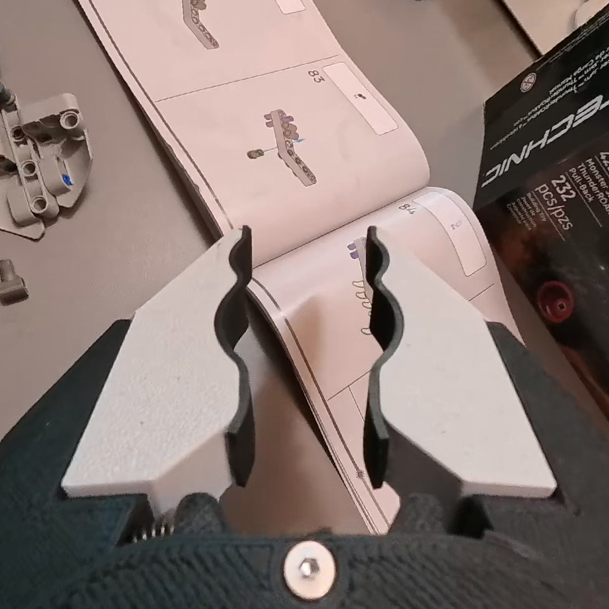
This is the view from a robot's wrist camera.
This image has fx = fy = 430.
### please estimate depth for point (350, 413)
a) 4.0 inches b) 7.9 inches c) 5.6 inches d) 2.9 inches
b

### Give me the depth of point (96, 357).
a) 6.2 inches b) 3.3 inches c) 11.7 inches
b

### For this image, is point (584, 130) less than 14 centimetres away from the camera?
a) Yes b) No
b

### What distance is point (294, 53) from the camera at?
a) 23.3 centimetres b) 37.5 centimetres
a

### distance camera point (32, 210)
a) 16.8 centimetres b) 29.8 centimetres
a

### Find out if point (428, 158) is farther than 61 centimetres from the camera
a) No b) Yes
a

